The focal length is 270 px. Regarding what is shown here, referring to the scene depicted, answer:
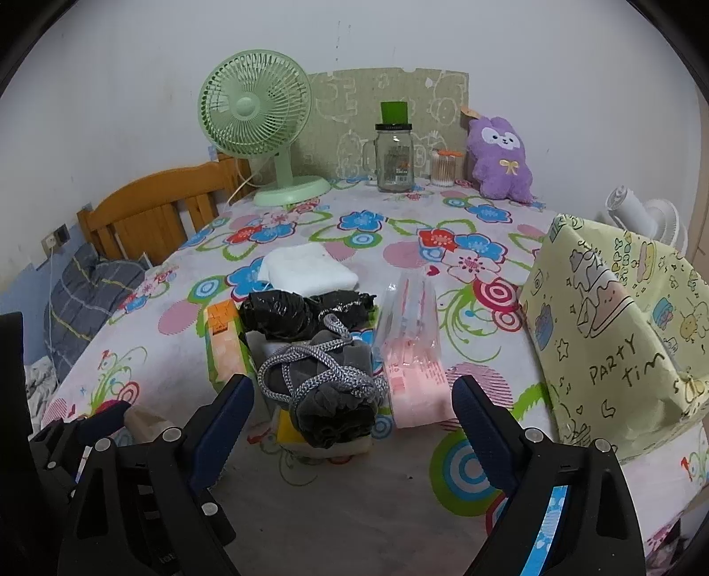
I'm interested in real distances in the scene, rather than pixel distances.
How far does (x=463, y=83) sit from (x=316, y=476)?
0.74 meters

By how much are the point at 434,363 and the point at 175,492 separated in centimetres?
16.5

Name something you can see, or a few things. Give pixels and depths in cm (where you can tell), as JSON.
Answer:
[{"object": "green fan", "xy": [262, 133], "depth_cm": 39.2}, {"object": "pink pack", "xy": [414, 359], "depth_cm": 17.7}, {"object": "grey cord", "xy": [345, 379]}, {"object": "folded white cloth", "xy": [308, 268], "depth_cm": 25.9}, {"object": "cotton-swab cup", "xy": [446, 169], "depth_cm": 51.5}, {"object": "purple plush", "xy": [501, 160], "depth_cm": 43.7}]

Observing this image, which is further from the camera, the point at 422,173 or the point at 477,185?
the point at 422,173

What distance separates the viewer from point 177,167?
633 millimetres

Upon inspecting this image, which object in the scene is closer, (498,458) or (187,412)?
(498,458)

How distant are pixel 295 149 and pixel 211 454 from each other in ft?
2.30

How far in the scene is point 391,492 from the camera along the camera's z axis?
0.12 meters

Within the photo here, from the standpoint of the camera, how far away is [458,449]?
13.7 cm

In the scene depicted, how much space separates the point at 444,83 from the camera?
1.480 ft

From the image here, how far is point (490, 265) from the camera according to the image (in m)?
0.28

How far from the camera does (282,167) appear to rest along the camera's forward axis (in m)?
0.52

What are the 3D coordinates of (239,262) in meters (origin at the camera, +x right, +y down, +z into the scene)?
(-0.148, -0.054, 0.336)

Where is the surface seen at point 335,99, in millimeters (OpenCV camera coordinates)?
(-40, -484, 514)

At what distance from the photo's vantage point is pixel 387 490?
123 millimetres

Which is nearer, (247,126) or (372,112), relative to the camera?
(247,126)

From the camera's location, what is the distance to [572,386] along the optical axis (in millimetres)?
118

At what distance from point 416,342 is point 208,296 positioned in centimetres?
23.4
